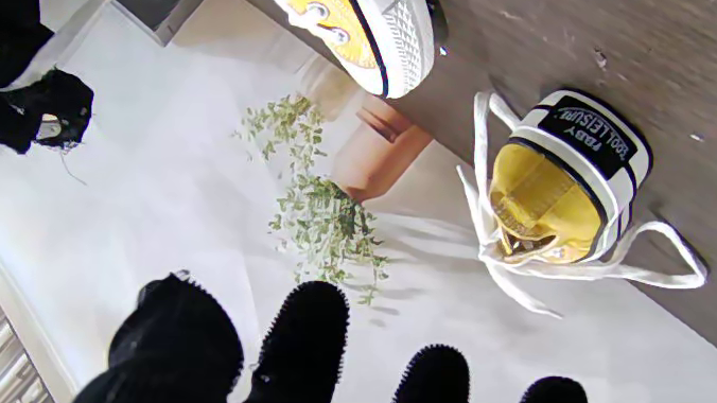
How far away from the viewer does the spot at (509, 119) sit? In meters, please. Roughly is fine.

I'd say 0.35 m.

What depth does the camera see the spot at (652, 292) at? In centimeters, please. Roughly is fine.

The spot at (652, 292) sits about 48 cm away.

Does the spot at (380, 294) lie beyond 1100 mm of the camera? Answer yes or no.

No

